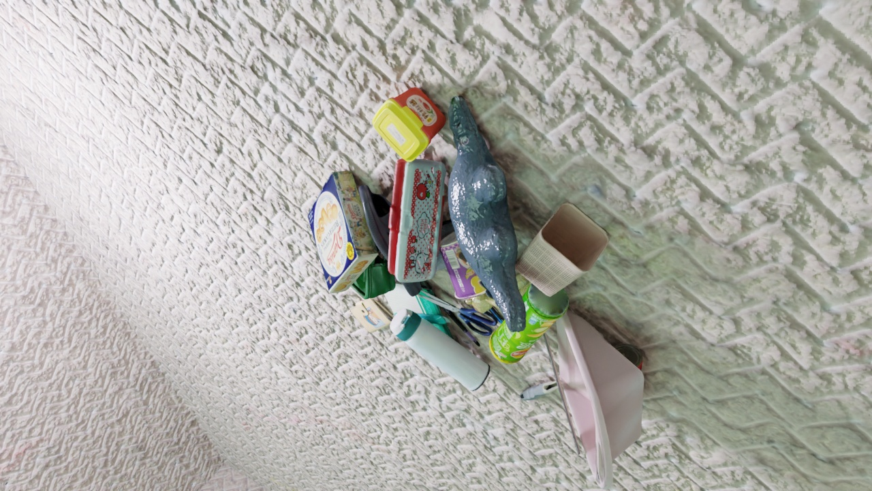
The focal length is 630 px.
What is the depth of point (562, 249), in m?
0.904
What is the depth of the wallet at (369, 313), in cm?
146.2
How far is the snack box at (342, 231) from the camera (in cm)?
122.1
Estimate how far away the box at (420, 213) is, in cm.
102.0
